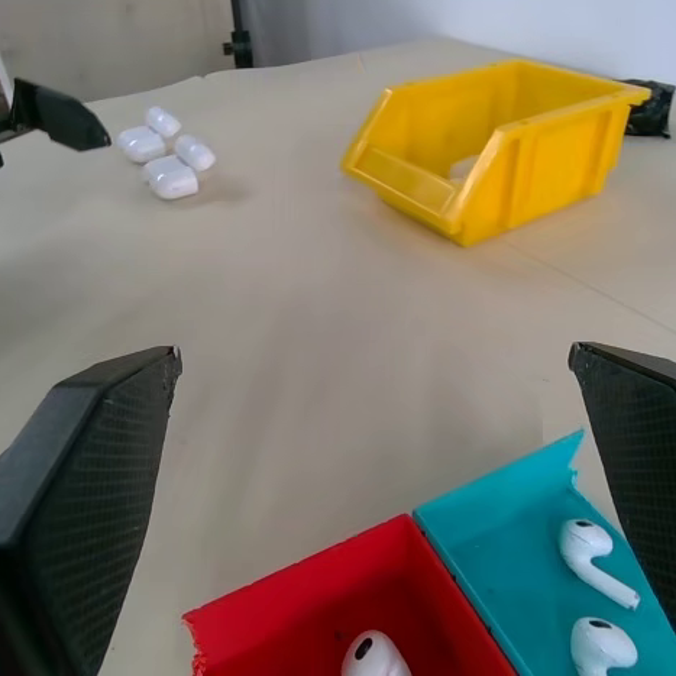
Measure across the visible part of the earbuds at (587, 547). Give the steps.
Real size ≈ 2.9 cm
Edge pixels: (574, 519), (611, 600)
Size in pixels = sqrt((611 - 574)^2 + (600 - 519)^2) = 89 px
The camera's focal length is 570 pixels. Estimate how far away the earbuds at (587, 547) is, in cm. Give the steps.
Distance = focal length * real size / size in pixels = 570 * 2.9 / 89 = 18.6 cm
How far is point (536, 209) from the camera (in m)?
0.402
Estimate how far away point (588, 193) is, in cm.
43.6
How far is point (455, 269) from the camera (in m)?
0.374
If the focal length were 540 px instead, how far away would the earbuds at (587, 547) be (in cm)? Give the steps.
Distance = focal length * real size / size in pixels = 540 * 2.9 / 89 = 17.6 cm
